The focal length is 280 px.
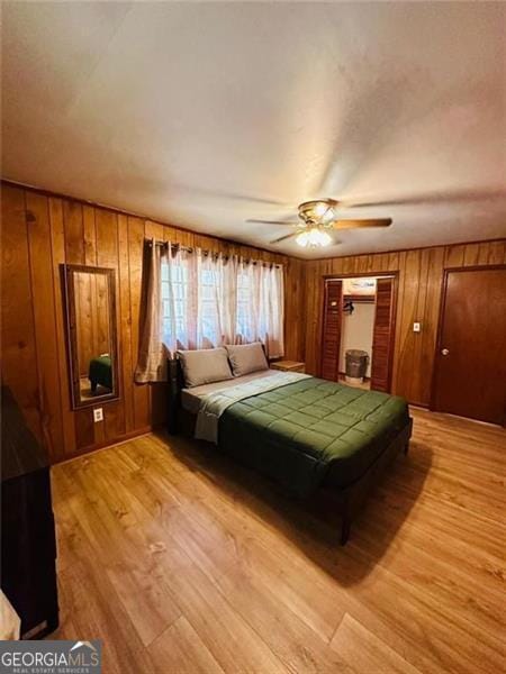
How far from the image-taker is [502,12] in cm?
83

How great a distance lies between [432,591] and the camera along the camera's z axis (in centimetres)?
147

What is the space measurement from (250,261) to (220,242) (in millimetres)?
509

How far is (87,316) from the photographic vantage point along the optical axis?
2598mm

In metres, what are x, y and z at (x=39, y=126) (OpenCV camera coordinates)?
(-1.09, -1.08, 1.43)

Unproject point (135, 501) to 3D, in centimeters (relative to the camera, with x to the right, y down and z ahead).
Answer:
(-88, 124, 210)

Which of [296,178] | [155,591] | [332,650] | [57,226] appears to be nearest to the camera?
[332,650]

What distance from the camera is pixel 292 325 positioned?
196 inches

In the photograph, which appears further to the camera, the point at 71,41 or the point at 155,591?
the point at 155,591

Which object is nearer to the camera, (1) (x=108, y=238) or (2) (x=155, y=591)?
(2) (x=155, y=591)

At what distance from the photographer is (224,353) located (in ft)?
11.4

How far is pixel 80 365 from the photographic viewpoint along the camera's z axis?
259cm

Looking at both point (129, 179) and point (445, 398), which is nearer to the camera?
point (129, 179)

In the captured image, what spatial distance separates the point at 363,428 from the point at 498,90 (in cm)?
192

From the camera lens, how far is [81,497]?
2127 mm

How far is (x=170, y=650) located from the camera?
1.20 meters

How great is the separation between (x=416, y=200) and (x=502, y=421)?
3.04 metres

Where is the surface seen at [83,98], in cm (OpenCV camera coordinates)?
(-75, -106, 124)

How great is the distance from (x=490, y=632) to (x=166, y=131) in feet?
9.44

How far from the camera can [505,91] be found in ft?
3.68

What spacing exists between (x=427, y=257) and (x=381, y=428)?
2.88 meters

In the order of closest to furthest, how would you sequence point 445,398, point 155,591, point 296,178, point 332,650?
point 332,650, point 155,591, point 296,178, point 445,398

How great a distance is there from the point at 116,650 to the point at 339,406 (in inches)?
79.8
